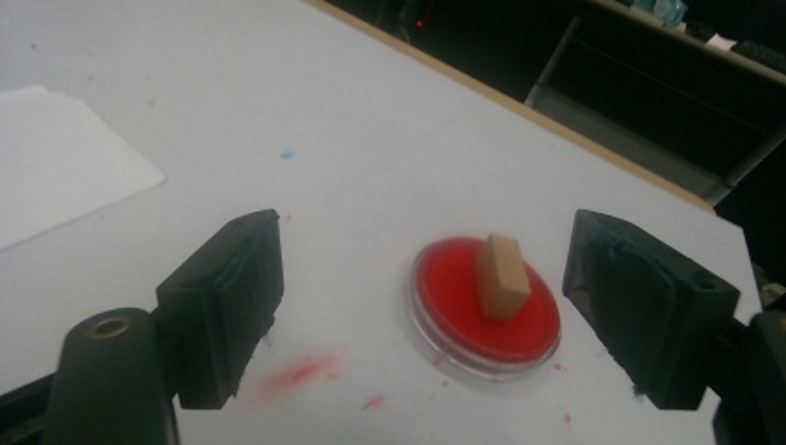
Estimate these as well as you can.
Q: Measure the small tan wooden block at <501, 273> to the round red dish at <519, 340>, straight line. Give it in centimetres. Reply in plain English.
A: The distance separating the small tan wooden block at <501, 273> and the round red dish at <519, 340> is roughly 3.4 centimetres.
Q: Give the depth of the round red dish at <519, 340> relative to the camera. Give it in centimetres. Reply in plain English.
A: The estimated depth of the round red dish at <519, 340> from the camera is 18.5 centimetres.
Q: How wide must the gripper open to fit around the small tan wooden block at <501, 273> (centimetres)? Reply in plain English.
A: The small tan wooden block at <501, 273> has a width of 2.3 centimetres.
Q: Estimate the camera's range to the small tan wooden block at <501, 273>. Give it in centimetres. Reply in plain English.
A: In camera coordinates, the small tan wooden block at <501, 273> has a depth of 17.9 centimetres.
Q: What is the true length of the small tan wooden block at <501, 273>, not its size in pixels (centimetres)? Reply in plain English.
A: Taking its longest dimension, the small tan wooden block at <501, 273> measures about 3.9 centimetres.
